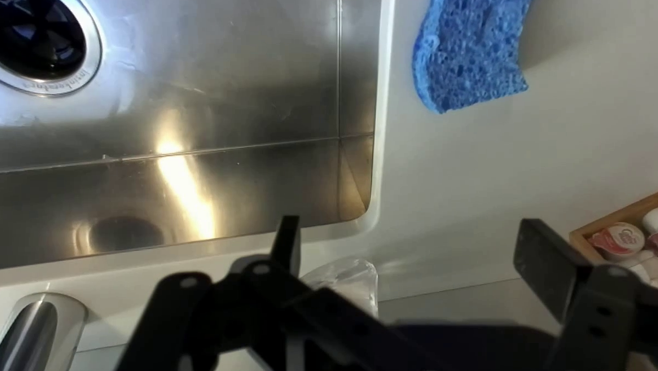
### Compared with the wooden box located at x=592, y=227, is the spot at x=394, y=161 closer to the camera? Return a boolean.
True

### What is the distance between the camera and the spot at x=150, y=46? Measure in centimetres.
38.7 centimetres

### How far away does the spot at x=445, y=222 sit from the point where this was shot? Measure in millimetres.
359 millimetres

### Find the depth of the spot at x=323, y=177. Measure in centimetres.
43.5 centimetres

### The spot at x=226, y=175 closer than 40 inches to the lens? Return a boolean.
True

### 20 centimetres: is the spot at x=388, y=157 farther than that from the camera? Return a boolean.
True

